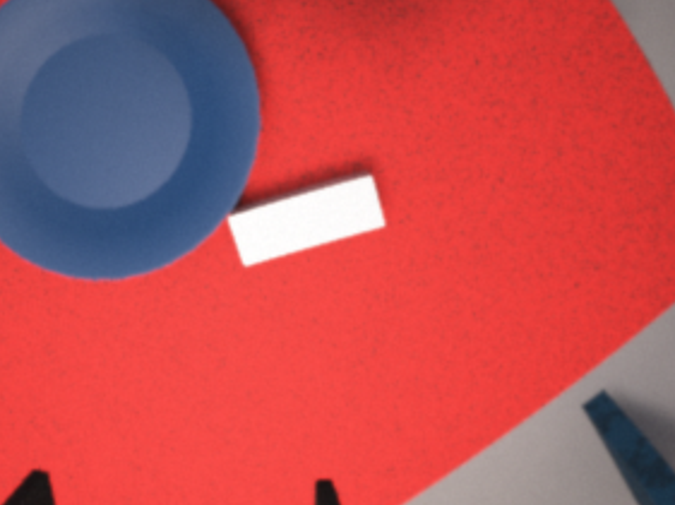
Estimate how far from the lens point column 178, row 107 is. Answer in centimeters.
About 32.8 cm from the camera.
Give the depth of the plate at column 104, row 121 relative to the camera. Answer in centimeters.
About 32.6 cm.
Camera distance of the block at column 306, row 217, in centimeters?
Maybe 33.2 cm.
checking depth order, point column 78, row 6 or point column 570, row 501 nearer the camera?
Point column 78, row 6 is in front.
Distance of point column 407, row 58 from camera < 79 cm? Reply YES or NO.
YES
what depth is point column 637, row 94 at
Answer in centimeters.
Point column 637, row 94 sits about 35.1 cm away.
